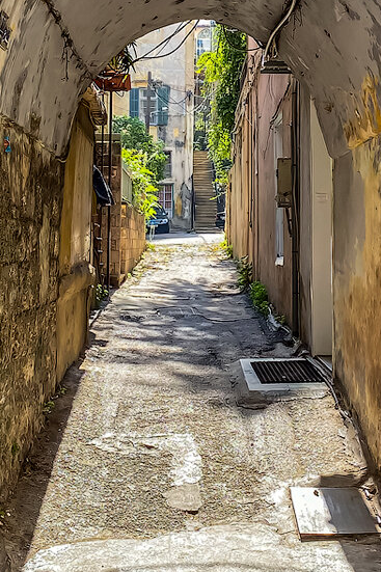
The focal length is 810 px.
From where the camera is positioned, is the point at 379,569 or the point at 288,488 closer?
the point at 379,569

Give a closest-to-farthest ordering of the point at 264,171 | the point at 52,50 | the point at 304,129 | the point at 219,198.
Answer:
the point at 52,50
the point at 304,129
the point at 264,171
the point at 219,198

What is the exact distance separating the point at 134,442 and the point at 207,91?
65.3 feet

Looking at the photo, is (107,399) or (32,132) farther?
(107,399)

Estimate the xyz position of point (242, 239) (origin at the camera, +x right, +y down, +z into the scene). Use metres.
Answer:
(1.28, -1.18, 19.95)

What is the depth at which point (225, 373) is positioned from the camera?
27.4 feet

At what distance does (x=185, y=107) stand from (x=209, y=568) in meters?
41.4

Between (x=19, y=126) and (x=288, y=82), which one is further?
(x=288, y=82)

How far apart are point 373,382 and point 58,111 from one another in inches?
119

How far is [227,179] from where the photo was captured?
87.5 ft

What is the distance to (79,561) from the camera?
4.56m

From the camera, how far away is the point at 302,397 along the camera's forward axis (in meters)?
7.11

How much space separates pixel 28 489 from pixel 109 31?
3.59m

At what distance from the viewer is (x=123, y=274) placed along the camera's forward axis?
16.6 metres

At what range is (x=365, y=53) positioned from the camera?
4.81 metres

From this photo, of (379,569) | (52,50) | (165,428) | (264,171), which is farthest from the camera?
(264,171)

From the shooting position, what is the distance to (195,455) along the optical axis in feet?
20.0

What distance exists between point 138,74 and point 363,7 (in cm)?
3894

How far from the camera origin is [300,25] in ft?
19.9

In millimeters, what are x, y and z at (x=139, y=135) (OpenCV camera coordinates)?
(-2312, -6832, 36041)

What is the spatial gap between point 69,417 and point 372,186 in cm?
310

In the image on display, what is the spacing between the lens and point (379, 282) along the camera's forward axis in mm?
5128

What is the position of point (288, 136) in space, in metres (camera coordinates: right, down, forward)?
(1.24, -1.90, 10.10)
